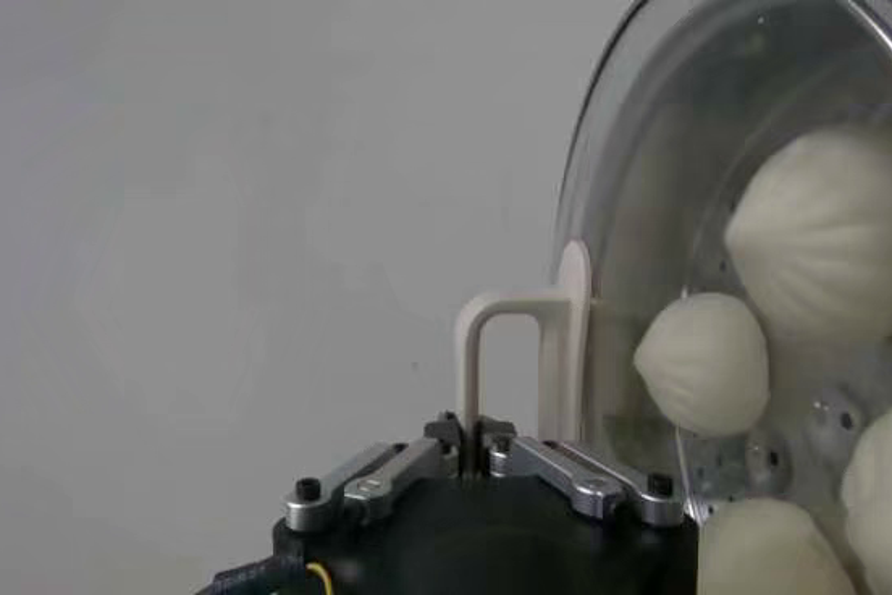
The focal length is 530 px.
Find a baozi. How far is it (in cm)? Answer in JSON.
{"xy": [702, 359], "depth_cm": 26.3}
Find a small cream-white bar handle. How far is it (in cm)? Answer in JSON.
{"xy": [558, 304], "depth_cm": 23.3}
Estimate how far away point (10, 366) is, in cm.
50.4
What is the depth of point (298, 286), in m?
0.50
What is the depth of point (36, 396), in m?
0.51
